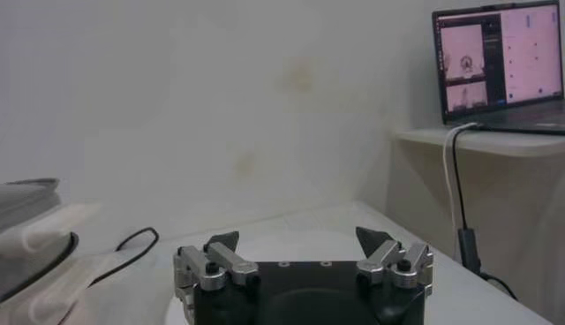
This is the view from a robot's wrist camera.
Along the viewing direction, how far away is the laptop at (499,57)?
[A] 15.6 in
[B] 27.7 in
[C] 5.0 in
[D] 8.8 in
B
Tell me if the spot at pixel (82,70) is nearer to the camera than 9.5 in.
[A] No
[B] Yes
A
Estimate the distance that separates the laptop at (499,57) and the spot at pixel (82,70).
[A] 37.2 in
[B] 76.5 in
[C] 18.1 in
A
The spot at pixel (387,140) — depth?
[A] 8.6 in
[B] 31.0 in
[C] 16.3 in
B
Tell me how far it is between the spot at pixel (270,25) and the spot at pixel (395,82).
[A] 14.0 in
[B] 4.8 in
[C] 8.2 in
[D] 23.9 in
A
Is the spot at pixel (263,234) farther from the camera than the spot at pixel (381,78)?
[A] No
[B] Yes
A
